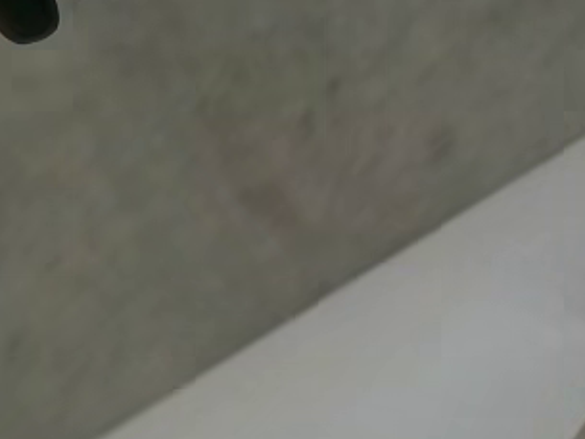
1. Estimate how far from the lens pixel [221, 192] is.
25.8 inches.
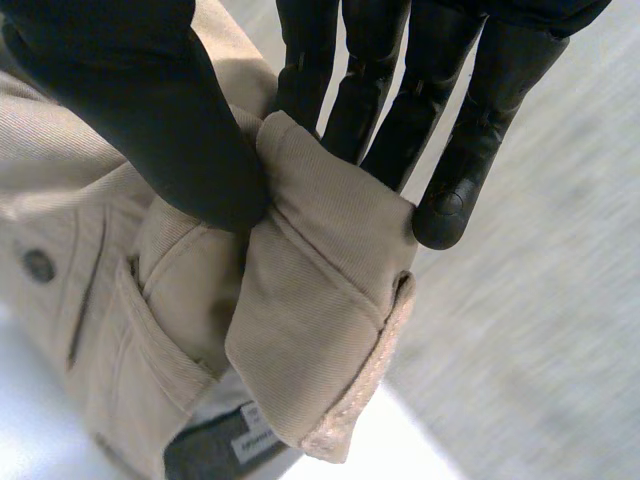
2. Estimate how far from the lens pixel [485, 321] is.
21.9 inches.
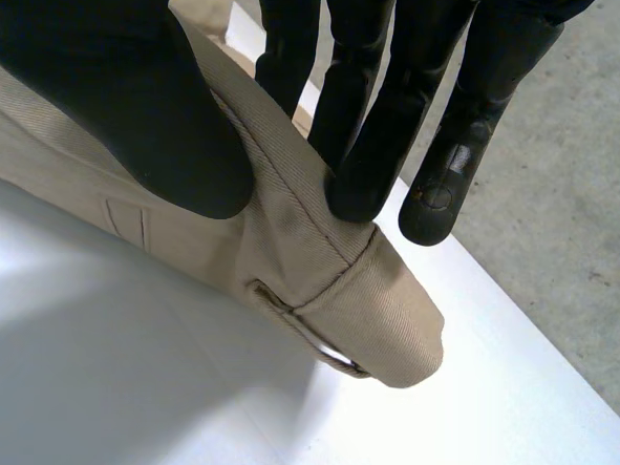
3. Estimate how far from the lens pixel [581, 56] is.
21.5 inches.
